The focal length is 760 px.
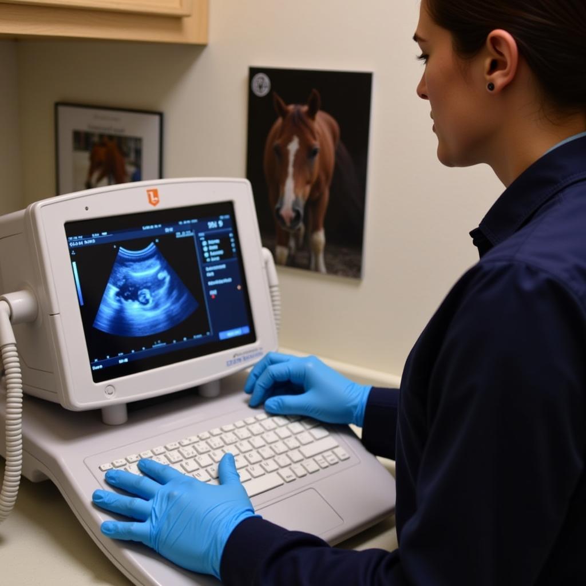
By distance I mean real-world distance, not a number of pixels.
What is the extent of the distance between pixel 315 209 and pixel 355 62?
0.88 ft

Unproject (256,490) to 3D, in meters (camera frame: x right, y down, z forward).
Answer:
(-0.04, 0.24, 0.91)

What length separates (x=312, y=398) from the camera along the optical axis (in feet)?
3.51

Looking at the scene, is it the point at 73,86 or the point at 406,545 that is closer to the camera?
the point at 406,545

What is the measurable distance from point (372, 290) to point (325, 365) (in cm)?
26

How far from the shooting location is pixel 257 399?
1.09 meters

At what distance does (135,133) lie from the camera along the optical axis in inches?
61.5

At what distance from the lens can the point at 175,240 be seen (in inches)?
41.0

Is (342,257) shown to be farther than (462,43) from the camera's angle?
Yes

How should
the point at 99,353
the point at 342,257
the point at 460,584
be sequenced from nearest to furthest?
the point at 460,584 < the point at 99,353 < the point at 342,257

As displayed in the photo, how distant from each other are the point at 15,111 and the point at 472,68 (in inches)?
50.2

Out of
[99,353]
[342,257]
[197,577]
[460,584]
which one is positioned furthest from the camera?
[342,257]

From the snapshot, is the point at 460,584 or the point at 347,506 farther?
the point at 347,506

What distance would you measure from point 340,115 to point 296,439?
0.60m

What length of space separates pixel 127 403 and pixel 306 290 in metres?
0.49

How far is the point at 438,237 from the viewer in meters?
1.27

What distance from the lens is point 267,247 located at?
1.46 m

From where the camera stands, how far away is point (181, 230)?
105 cm

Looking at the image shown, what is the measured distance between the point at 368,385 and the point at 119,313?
40 centimetres

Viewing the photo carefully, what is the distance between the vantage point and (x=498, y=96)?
2.27 ft

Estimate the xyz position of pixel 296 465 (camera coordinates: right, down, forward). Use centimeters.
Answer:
(0, 22, 97)

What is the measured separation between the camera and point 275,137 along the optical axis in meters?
1.40

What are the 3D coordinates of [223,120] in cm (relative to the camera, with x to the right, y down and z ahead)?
(-13, -33, 147)
